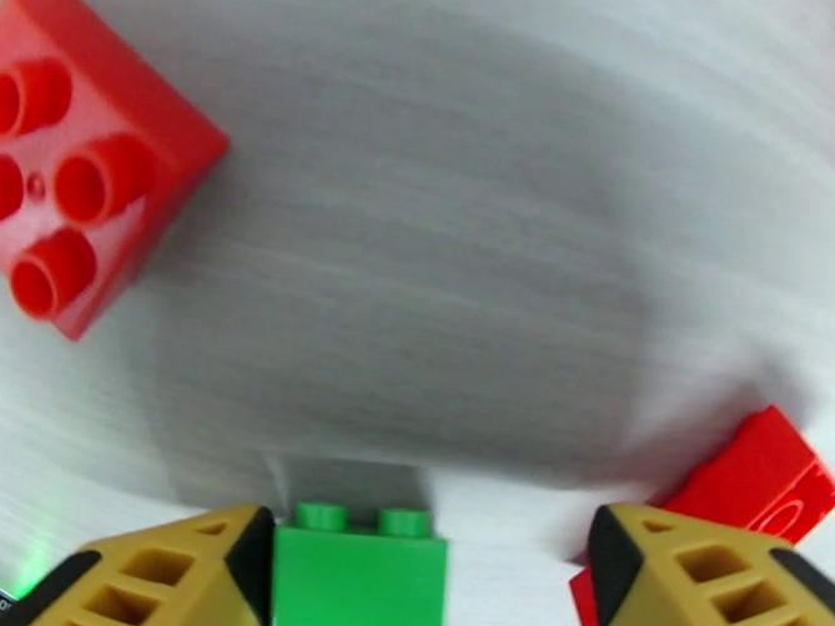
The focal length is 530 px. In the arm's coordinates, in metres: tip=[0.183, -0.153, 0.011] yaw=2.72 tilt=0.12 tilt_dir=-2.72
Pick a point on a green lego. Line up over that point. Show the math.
Green lego: at (360, 605)
Spot straight below the gripper: (426, 549)
Offset right in the image ≈ -0.013 m
Offset up in the image ≈ 0.002 m
Image right, in the arm's axes = (cos(yaw), sin(yaw)) = (cos(2.72), sin(2.72)) = (-0.912, 0.409)
Image up, in the arm's axes = (-sin(yaw), cos(yaw)) = (-0.409, -0.912)
Move = offset right · image right + offset up · image up = -0.013 · (-0.912, 0.409) + 0.002 · (-0.409, -0.912) = (0.011, -0.007) m
Goal = tip + move = (0.183, -0.153) + (0.011, -0.007) = (0.194, -0.160) m
Length of the move = √(0.011² + (-0.007)²) = 0.013 m
Lined up already (within 0.02 m)? 0.013 < 0.02, so yes
